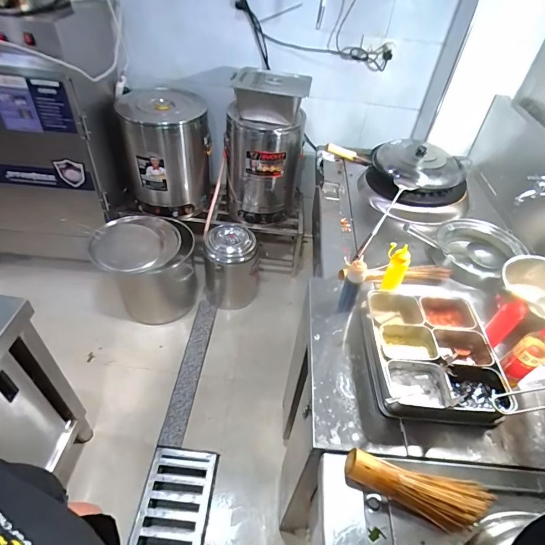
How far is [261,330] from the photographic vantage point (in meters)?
1.77

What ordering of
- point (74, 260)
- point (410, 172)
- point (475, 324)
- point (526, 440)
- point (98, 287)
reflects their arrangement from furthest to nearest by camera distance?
1. point (74, 260)
2. point (98, 287)
3. point (410, 172)
4. point (475, 324)
5. point (526, 440)

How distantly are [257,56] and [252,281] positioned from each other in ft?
3.50

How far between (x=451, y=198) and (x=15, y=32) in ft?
5.28

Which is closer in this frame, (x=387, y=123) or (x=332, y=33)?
(x=332, y=33)

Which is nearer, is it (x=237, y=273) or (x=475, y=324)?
(x=475, y=324)

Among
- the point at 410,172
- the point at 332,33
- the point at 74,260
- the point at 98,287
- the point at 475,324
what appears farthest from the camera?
the point at 74,260

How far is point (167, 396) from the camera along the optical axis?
1568mm

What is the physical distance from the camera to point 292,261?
6.739 ft

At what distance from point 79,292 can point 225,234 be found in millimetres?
735

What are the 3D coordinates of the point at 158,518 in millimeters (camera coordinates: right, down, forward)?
(-400, 860, 1284)

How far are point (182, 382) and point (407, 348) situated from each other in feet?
3.51

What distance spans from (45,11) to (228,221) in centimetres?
101.9

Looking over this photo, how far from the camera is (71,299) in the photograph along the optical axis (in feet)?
5.63

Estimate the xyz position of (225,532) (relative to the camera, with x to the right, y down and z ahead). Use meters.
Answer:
(-0.162, 0.900, 1.272)

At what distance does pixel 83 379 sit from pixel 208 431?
1.914 ft

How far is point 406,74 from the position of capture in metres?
1.64

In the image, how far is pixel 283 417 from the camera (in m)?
1.45

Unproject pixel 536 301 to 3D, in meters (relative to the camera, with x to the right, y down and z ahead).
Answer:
(0.723, 0.079, 1.002)

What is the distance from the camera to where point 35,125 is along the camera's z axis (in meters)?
1.41

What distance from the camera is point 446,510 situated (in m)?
0.68

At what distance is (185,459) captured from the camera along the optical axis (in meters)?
1.42

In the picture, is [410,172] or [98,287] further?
[98,287]
